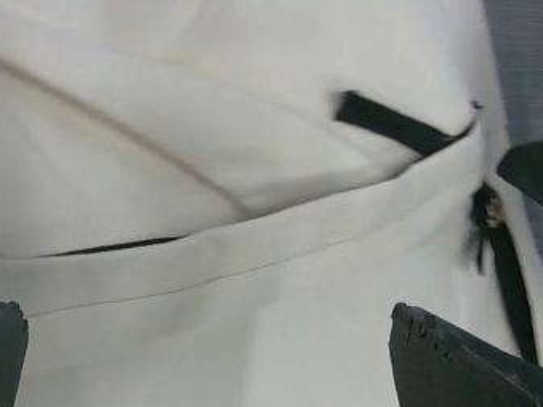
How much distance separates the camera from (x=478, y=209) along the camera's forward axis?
278 mm

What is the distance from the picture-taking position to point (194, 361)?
0.755 ft

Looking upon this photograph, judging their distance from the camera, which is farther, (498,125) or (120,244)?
(498,125)

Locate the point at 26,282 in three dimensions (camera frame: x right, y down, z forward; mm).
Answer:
(-81, 26, 200)

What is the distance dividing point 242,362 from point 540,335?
0.494ft

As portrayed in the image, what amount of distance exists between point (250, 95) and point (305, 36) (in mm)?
28

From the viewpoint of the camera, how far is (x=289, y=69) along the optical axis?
21.7 cm

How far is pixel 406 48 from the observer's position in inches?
8.98

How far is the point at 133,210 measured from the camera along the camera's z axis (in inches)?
8.38

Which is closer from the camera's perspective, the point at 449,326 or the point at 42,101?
the point at 449,326

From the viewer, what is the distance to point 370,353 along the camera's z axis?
25.7 cm

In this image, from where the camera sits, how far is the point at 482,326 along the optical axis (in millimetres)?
282

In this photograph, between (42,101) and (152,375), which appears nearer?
(42,101)

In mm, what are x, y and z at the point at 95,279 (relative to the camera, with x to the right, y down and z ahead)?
(-60, 26, 208)

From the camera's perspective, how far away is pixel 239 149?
0.214 meters

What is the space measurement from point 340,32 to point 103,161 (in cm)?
9.2

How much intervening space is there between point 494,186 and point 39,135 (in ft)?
0.647

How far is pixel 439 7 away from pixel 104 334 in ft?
0.575

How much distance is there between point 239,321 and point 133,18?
11.2 cm

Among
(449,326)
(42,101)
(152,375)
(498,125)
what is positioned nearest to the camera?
(449,326)

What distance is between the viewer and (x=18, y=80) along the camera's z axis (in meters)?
0.199

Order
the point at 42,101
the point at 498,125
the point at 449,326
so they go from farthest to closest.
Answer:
the point at 498,125, the point at 42,101, the point at 449,326

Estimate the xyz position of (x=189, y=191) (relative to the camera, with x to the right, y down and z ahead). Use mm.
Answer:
(-29, -4, 218)
